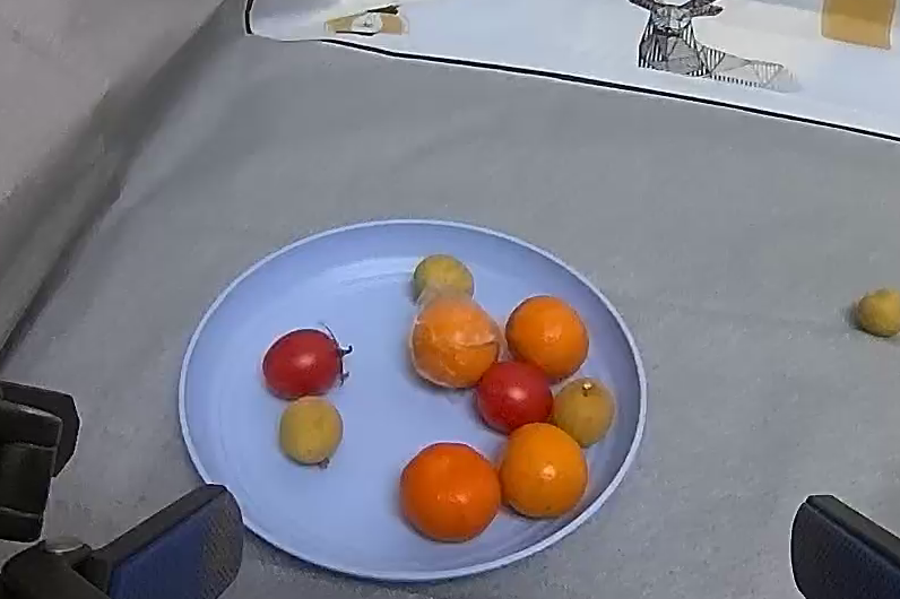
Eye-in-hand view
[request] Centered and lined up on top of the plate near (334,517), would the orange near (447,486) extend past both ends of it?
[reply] No
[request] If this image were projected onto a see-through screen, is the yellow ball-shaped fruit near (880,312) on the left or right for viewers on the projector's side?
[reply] Right
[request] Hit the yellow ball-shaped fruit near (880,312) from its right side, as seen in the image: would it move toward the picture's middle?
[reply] Yes
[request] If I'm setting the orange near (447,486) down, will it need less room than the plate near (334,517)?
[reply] Yes
